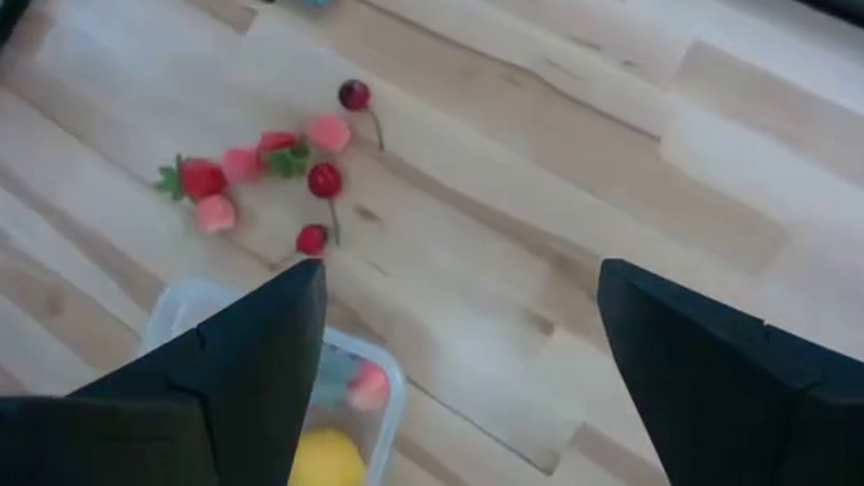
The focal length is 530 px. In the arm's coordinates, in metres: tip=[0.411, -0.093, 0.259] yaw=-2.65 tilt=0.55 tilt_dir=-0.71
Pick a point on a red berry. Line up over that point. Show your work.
Red berry: at (353, 93)
Going straight down, the gripper lands at: (527, 278)
Offset right in the picture ≈ -0.120 m
Offset up in the picture ≈ 0.131 m
Picture right, in the arm's axes = (cos(yaw), sin(yaw)) = (cos(-2.65), sin(-2.65)) = (-0.882, -0.472)
Picture up, in the arm's axes = (-sin(yaw), cos(yaw)) = (0.472, -0.882)
Move = offset right · picture right + offset up · picture up = -0.120 · (-0.882, -0.472) + 0.131 · (0.472, -0.882) = (0.168, -0.059) m
Goal = tip + move = (0.411, -0.093) + (0.168, -0.059) = (0.579, -0.152) m
Distance to move = √(0.168² + (-0.059)²) = 0.178 m
Already lined up (within 0.02 m)? 0.178 ≥ 0.02, so no
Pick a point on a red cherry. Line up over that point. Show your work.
Red cherry: at (312, 236)
Going straight down, the gripper lands at: (527, 278)
Offset right in the picture ≈ -0.147 m
Offset up in the picture ≈ 0.028 m
Picture right, in the arm's axes = (cos(yaw), sin(yaw)) = (cos(-2.65), sin(-2.65)) = (-0.882, -0.472)
Picture up, in the arm's axes = (-sin(yaw), cos(yaw)) = (0.472, -0.882)
Move = offset right · picture right + offset up · picture up = -0.147 · (-0.882, -0.472) + 0.028 · (0.472, -0.882) = (0.143, 0.045) m
Goal = tip + move = (0.411, -0.093) + (0.143, 0.045) = (0.554, -0.048) m
Distance to move = √(0.143² + 0.045²) = 0.150 m
Already lined up (within 0.02 m)? 0.150 ≥ 0.02, so no
